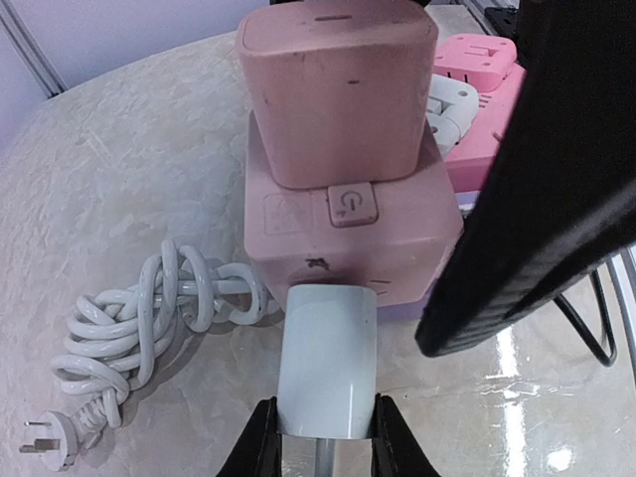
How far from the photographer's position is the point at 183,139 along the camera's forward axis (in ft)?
0.94

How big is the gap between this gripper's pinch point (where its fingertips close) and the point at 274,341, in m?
0.09

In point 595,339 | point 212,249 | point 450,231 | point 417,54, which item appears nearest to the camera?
point 417,54

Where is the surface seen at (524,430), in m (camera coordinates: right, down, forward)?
(0.096, 0.090, 0.128)

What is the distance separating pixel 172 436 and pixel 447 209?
173 mm

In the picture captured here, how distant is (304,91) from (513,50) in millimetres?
218

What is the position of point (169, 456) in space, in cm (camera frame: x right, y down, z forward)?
(-7.9, 11.5, 15.0)

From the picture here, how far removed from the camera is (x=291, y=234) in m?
0.10

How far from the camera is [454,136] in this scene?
167mm

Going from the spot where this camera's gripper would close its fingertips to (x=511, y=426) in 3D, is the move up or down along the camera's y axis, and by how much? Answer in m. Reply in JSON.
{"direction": "down", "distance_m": 0.037}

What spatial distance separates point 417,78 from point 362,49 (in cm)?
1.5

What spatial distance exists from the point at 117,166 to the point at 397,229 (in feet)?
0.97

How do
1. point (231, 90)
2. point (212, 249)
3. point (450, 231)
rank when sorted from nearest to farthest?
1. point (450, 231)
2. point (212, 249)
3. point (231, 90)

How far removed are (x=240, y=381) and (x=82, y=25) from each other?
63.3cm

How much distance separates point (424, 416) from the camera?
14.3 cm

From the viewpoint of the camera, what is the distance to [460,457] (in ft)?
0.42

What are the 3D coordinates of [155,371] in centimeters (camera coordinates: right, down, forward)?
(-9.4, 7.6, 17.8)

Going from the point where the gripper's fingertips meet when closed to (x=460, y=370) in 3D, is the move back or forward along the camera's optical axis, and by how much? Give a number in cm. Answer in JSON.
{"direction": "forward", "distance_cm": 5.7}

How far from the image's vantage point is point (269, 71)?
0.07 metres

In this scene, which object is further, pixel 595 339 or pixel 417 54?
pixel 595 339

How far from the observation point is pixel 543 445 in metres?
0.12

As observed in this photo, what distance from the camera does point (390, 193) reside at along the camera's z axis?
9.9 cm

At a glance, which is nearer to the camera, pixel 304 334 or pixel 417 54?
pixel 417 54

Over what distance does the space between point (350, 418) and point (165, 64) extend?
467 millimetres

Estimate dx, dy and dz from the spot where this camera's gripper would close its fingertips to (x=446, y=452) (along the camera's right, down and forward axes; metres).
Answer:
(0.057, 0.046, 0.037)

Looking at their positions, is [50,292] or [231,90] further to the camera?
[231,90]

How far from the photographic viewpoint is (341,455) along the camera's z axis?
0.14 meters
